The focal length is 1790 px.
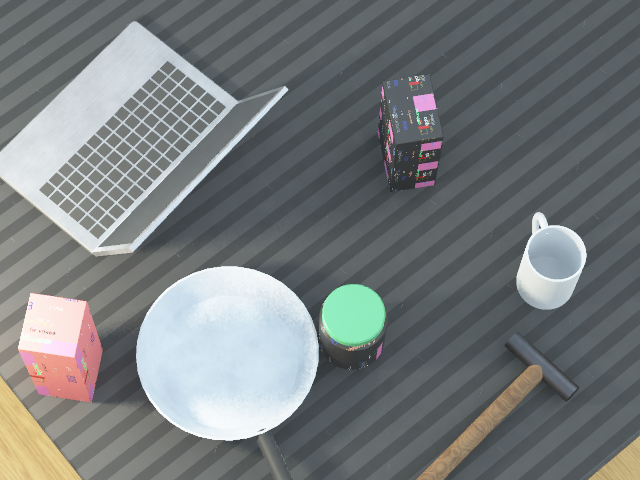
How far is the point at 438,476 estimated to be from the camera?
2312 millimetres

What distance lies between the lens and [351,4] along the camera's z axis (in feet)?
8.500

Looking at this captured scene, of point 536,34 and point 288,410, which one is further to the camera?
point 536,34

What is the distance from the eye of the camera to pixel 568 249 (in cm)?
239.5

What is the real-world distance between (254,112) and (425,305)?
0.351 meters

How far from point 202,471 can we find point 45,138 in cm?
52.4

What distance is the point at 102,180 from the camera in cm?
247.1

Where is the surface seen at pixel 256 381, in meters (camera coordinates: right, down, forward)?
(-0.084, 0.188, 2.377)

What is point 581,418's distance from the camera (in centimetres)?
236.8

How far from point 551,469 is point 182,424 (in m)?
0.486

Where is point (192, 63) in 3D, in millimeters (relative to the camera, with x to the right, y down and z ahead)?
(-182, -252, 2553)

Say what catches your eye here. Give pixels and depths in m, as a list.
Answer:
- box (61, 347): 2.189 m
- laptop (127, 142): 2.493 m

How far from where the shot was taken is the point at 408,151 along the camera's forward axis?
236.3 cm

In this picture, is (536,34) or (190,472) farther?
(536,34)

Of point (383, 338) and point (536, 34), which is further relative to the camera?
point (536, 34)

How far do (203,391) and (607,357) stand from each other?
0.543 m

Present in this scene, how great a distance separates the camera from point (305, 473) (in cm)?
233.6

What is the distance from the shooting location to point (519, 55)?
2.564 meters
